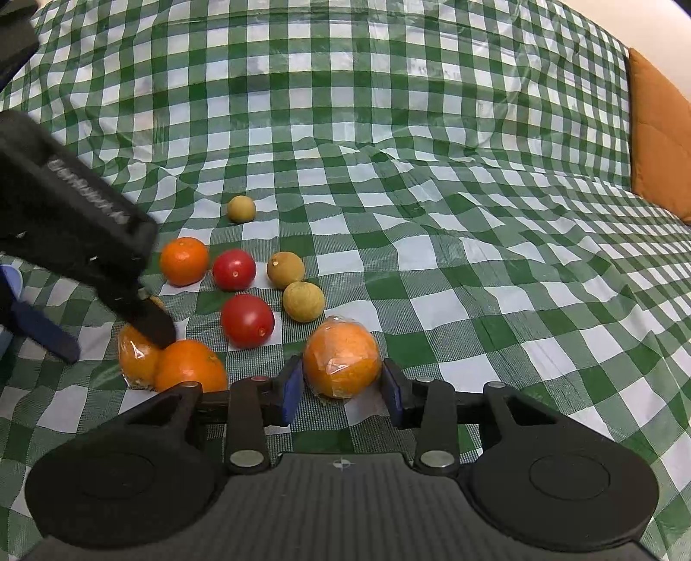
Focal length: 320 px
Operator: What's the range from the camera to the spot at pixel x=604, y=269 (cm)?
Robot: Around 25.0 centimeters.
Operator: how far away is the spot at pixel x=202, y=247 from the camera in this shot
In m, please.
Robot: Around 0.221 meters.
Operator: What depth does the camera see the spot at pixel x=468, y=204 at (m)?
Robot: Around 0.324 meters.
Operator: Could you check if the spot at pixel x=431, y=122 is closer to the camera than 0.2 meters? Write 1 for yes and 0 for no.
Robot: 0
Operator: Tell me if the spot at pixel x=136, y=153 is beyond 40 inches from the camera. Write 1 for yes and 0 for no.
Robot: 0
